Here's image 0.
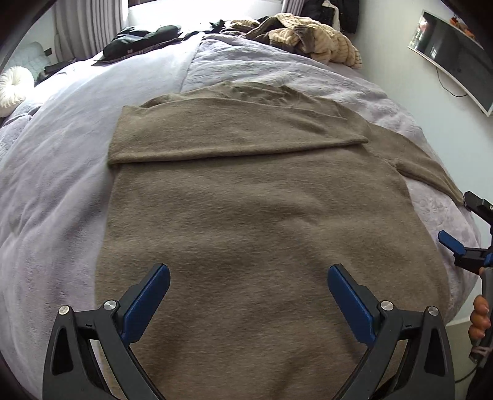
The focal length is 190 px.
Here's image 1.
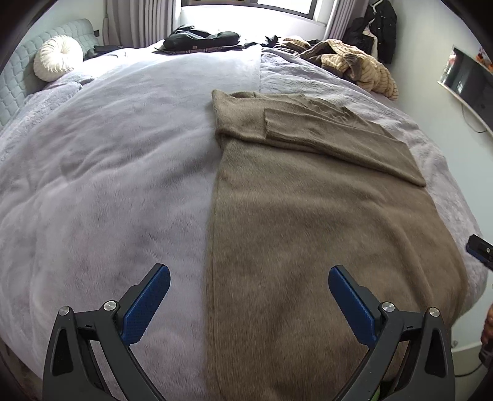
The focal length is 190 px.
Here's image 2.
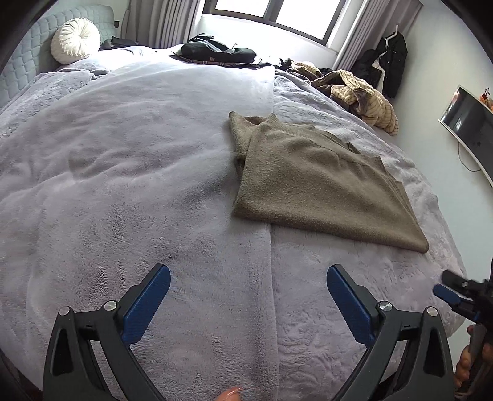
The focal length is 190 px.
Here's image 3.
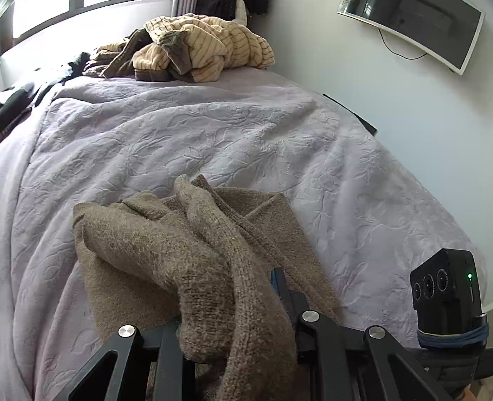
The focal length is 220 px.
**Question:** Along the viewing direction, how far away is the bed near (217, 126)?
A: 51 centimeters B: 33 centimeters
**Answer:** B

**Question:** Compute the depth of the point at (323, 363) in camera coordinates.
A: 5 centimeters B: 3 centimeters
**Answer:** A

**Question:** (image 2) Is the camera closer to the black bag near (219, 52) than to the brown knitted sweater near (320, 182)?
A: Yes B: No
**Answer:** B

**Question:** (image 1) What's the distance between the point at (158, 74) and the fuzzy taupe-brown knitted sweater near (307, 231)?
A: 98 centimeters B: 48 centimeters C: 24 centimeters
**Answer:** B

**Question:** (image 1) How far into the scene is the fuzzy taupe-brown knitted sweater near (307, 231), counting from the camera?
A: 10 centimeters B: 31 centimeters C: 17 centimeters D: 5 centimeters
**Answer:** C

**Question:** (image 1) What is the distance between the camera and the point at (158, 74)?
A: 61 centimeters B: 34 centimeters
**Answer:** B

